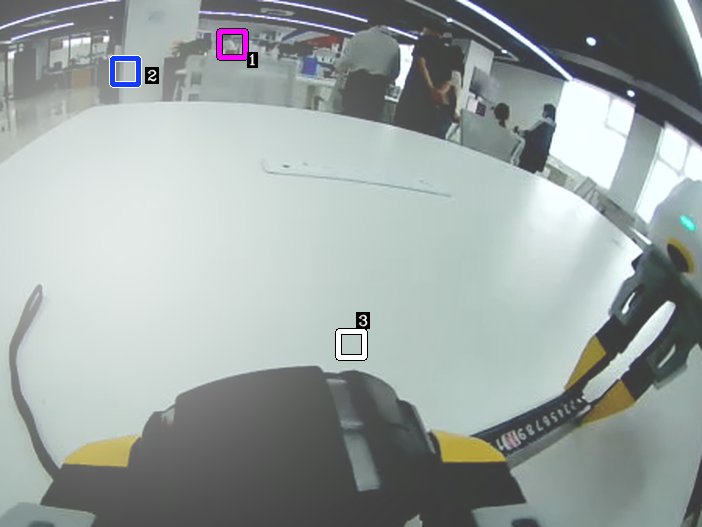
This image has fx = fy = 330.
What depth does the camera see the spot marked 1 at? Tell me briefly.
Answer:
I'd say 4551 mm.
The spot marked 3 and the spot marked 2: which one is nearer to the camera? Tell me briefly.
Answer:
Pretty sure it's the spot marked 3.
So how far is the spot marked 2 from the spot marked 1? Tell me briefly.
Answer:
Approximately 1903 mm.
